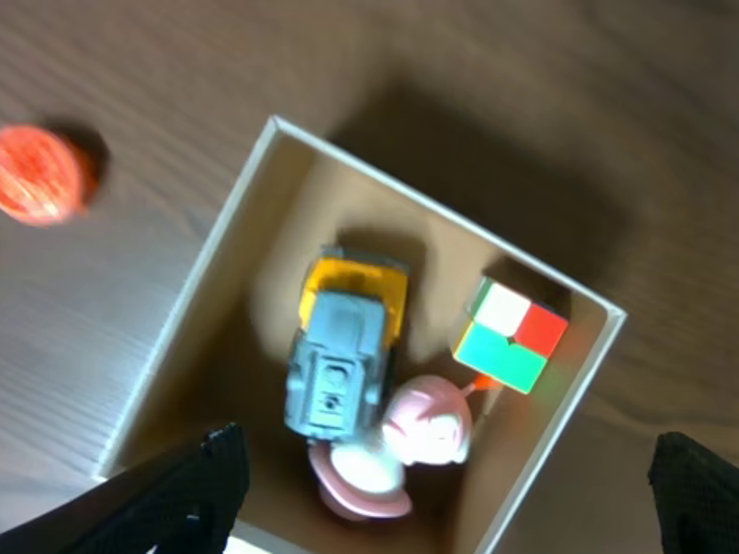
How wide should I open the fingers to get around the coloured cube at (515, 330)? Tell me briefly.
Around 5.1 cm, I'd say.
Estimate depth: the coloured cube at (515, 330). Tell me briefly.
That's 28.8 cm.
